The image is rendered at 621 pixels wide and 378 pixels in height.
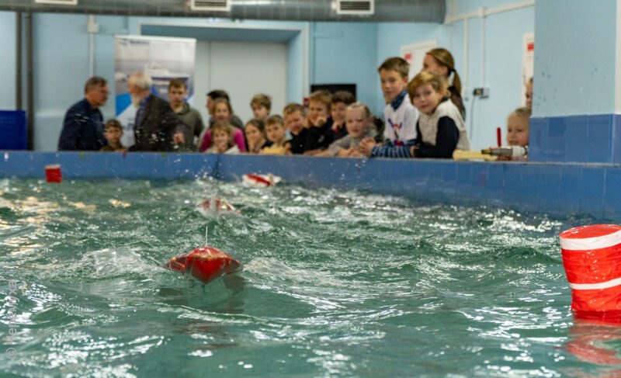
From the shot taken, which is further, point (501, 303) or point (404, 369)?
point (501, 303)

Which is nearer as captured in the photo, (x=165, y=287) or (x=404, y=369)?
(x=404, y=369)

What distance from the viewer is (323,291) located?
2.60 m

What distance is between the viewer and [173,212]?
4.82 meters

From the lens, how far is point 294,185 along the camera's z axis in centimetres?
696

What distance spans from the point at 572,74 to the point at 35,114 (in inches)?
383

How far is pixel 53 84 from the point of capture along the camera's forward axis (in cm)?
1275

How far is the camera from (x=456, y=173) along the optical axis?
16.8ft

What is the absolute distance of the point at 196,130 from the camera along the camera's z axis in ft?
30.8

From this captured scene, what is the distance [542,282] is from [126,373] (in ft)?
4.96

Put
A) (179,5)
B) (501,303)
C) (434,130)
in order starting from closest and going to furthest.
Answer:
(501,303) < (434,130) < (179,5)

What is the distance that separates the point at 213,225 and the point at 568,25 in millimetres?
2266

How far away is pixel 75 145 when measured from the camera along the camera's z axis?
862cm

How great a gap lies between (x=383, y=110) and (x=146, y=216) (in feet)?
30.6

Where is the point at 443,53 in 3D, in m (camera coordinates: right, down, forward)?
(0.96, -0.97, 6.20)

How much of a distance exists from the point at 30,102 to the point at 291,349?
1159 centimetres

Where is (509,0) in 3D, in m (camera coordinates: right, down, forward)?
(2.28, -2.16, 9.85)

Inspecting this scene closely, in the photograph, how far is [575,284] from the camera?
225 cm

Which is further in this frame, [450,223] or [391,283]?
[450,223]

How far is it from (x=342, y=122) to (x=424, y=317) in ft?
18.4

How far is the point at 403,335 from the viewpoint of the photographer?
6.68ft

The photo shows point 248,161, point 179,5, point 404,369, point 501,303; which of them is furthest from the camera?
point 179,5

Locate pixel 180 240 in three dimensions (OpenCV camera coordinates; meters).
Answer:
(-0.56, 0.22, 3.74)
